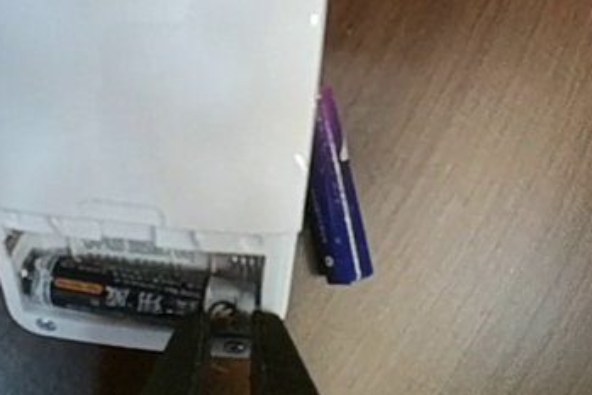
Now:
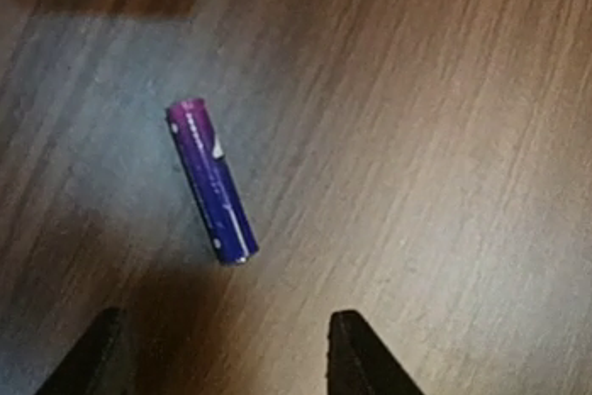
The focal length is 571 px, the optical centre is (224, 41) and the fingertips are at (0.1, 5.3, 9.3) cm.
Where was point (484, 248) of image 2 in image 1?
[583, 285]
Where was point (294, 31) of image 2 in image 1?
[431, 21]
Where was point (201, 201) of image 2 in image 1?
[319, 211]
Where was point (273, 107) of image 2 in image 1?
[401, 106]
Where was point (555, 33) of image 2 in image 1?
out of view
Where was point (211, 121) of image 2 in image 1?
[338, 116]
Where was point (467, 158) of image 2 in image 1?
[581, 188]
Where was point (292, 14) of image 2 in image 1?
[430, 1]
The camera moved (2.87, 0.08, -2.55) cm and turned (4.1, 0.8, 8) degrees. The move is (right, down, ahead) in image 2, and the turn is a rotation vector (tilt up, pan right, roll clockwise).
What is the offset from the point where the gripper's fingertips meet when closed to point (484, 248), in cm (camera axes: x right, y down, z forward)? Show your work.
In image 1: (583, 285)
Lens distortion: too large to triangulate
Depth by eye ≈ 14.5 cm
Right of the camera ≈ 7.4 cm
Down from the camera ≈ 5.9 cm
From the fingertips = (right, down, depth) - fingertips = (7.4, 5.9, 14.5) - (0.1, 5.3, 9.3) = (7.3, 0.6, 5.2) cm
Between the fingers? no
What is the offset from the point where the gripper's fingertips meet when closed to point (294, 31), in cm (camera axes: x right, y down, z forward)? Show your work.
In image 1: (431, 21)
Lens distortion: small
Without the rotation = (431, 21) rotated by (-4.1, -0.8, -8) degrees = (420, 34)
Shift in x = 420 - 294 = 126 px
Pixels from centre = 420 - 224 = 196 px
Depth = (focal length × move right - pixels from centre × move ahead) / shift = (571 × 2.87 - 196 × (-2.55)) / 126 = (1638.77 - (-499.8)) / 126 = 2138.57 / 126 = 17.0 cm
Right of the camera = (x - centre x) × depth / focal length = (294 - 224) × 17.0 / 571 = 2.1 cm
Down from the camera = (y - centre y) × depth / focal length = (31 - 41) × 17.0 / 571 = -0.3 cm
From the fingertips = (right, down, depth) - fingertips = (2.1, -0.3, 17.0) - (0.1, 5.3, 9.3) = (2.0, -5.6, 7.7) cm
Between the fingers? no
